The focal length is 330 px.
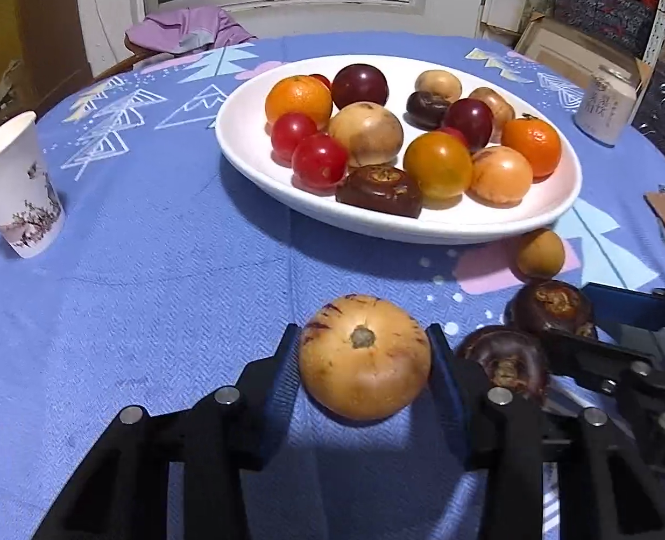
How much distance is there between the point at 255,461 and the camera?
0.214ft

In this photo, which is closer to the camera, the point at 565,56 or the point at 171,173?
the point at 171,173

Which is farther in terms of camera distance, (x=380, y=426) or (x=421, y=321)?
(x=421, y=321)

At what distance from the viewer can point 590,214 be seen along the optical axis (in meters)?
0.191

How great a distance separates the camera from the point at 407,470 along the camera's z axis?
0.103 meters

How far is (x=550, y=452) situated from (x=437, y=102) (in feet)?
0.790

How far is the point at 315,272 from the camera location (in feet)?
0.518

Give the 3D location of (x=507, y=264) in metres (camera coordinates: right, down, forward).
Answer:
(0.094, -0.002, 0.162)

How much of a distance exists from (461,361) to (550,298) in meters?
0.068

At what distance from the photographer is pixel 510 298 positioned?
5.84 inches

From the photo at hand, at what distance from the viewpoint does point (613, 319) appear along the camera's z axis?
0.125m

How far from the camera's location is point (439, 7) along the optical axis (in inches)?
39.68

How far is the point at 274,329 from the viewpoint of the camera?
0.139 meters

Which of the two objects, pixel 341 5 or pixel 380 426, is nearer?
pixel 380 426

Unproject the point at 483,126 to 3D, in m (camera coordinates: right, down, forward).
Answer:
(0.100, -0.096, 0.189)

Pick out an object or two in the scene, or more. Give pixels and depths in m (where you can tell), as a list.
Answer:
- purple cloth [188,29]: 0.714 m
- paper cup [15,184]
- drink can [607,105]: 0.237 m
- white oval plate [556,205]: 0.141 m
- tan round fruit [364,356]: 0.099 m
- dark brown fruit [552,308]: 0.121 m

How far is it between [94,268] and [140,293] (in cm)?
4.3

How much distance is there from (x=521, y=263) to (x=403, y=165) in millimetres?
81
